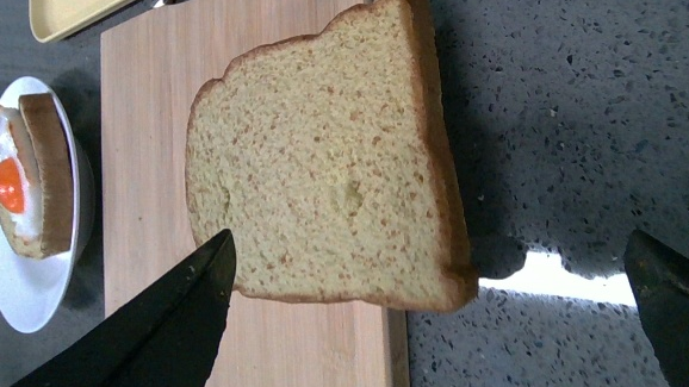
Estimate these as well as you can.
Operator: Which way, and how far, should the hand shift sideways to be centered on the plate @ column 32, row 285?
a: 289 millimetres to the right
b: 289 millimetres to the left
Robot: b
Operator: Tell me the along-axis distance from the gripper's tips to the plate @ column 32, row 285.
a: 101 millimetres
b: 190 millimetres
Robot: b
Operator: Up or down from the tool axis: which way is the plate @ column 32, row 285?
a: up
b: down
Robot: b
